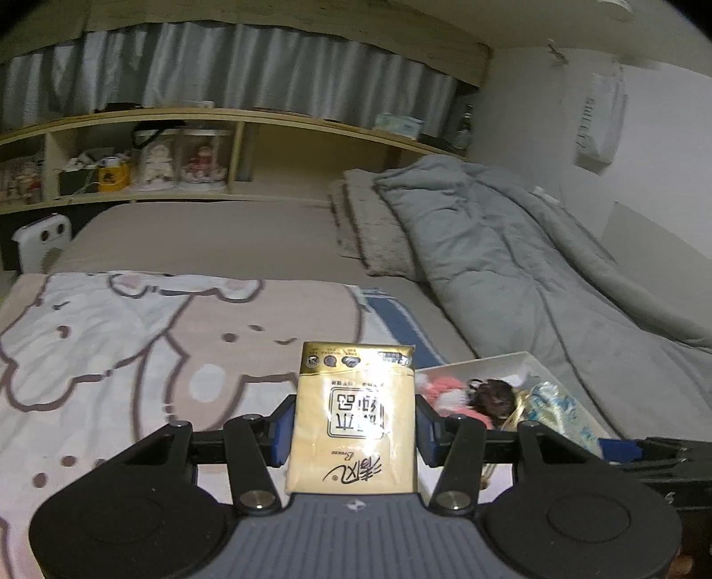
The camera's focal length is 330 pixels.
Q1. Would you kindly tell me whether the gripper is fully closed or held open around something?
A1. It is held open around something between its fingers.

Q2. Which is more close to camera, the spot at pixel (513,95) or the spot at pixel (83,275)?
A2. the spot at pixel (83,275)

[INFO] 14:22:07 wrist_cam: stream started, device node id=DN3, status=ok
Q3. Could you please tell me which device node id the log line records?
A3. The device node id is DN3.

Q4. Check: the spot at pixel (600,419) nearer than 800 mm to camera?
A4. yes

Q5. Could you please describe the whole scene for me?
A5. A black gripper is holding a gold-coloured pack with upside-down Chinese writing above a bed covered by a cartoon-print blanket. To the right are an open white box of assorted items and a heap of grey bedding. Behind the bed is a wooden shelf with various items on it, below a grey curtain.

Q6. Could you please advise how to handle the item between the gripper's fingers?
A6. Grip its sides gently, without crushing it.

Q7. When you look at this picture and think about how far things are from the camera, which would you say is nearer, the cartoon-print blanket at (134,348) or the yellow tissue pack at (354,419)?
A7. the yellow tissue pack

